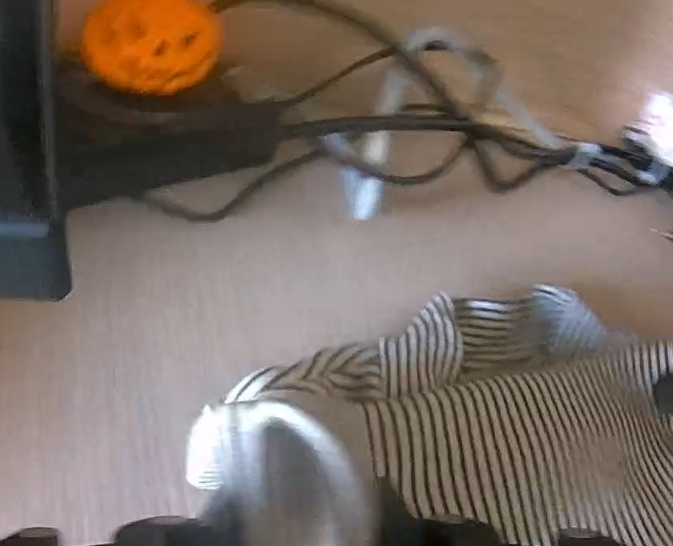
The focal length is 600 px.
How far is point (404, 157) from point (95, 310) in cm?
17.7

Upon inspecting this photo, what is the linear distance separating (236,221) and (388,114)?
0.080 m

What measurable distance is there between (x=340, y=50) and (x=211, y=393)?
7.40 inches

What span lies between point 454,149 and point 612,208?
0.110 meters

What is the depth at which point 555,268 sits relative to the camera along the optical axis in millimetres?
289

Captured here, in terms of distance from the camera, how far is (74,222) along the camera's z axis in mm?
232

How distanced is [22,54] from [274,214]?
18.7 cm

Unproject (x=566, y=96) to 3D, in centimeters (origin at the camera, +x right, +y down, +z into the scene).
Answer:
(14.6, -11.5, 35.2)

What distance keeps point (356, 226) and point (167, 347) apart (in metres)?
0.105

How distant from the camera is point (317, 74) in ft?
0.993

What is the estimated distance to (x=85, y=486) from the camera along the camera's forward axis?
0.163 m

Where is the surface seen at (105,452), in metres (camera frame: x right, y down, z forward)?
(-0.072, 0.055, 0.172)

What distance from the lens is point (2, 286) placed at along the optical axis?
98mm

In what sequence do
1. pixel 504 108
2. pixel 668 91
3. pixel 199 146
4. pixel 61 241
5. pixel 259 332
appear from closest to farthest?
pixel 61 241
pixel 259 332
pixel 199 146
pixel 504 108
pixel 668 91

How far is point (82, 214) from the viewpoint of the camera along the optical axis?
235 millimetres

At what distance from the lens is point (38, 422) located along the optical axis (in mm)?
172

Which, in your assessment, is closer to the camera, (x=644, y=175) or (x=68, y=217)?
(x=68, y=217)

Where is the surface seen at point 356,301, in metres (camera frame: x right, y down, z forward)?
(0.008, 0.011, 0.240)

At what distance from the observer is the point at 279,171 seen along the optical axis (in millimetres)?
279

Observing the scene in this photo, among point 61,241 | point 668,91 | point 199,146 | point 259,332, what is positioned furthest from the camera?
point 668,91

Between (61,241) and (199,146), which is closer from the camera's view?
(61,241)

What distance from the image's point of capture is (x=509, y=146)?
1.034ft

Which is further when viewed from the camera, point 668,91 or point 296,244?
point 668,91
